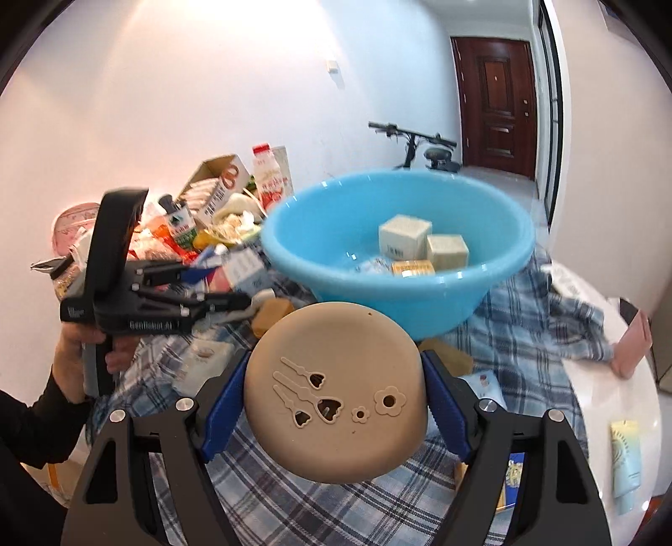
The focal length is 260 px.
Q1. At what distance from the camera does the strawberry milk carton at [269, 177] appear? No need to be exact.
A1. ~54 centimetres

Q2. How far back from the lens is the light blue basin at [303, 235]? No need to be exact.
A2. ~34 centimetres

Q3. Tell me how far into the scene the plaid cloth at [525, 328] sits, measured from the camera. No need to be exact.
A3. ~24 centimetres

